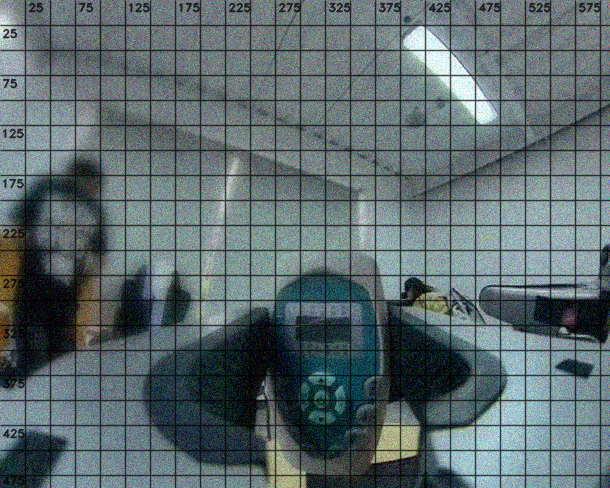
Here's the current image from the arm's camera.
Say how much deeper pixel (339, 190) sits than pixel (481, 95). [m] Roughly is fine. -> 2.0
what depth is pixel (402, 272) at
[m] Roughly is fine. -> 3.1
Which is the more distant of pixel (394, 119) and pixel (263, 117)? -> pixel (263, 117)
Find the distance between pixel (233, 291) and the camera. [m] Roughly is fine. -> 2.3
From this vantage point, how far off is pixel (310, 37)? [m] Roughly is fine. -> 1.3
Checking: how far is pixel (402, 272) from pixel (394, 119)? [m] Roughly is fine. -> 2.3
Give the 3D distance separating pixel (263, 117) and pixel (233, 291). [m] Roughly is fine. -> 2.1
